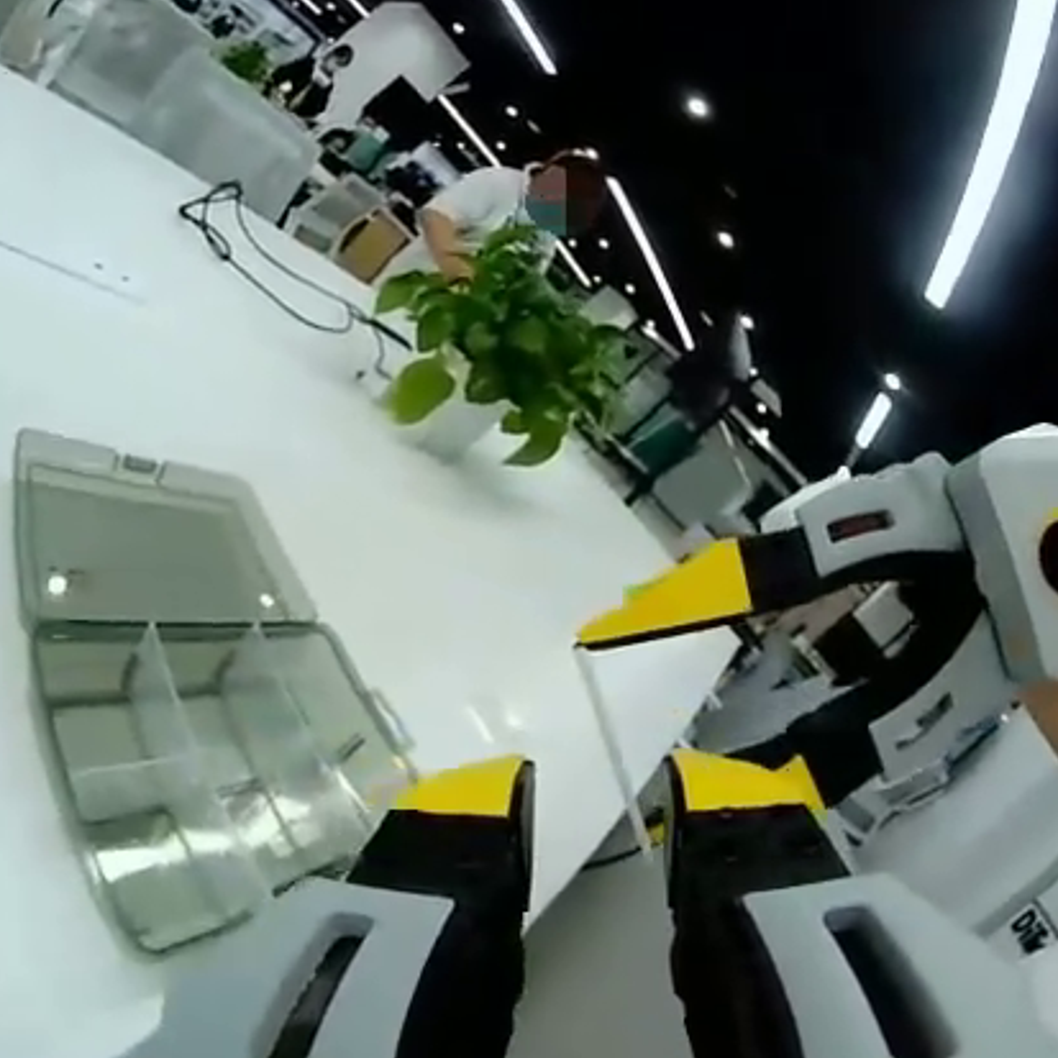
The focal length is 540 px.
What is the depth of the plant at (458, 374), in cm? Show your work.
Actual size: about 25.8 cm
Edges: (391, 405), (583, 318)
Apparent size = sqrt((583 - 391)^2 + (405 - 318)^2) = 211 px
Distance from the camera = focal length * actual size / apparent size = 540 * 25.8 / 211 = 66.0 cm
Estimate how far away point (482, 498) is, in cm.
73.2
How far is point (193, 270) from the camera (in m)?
0.447
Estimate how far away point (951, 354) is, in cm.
296.4
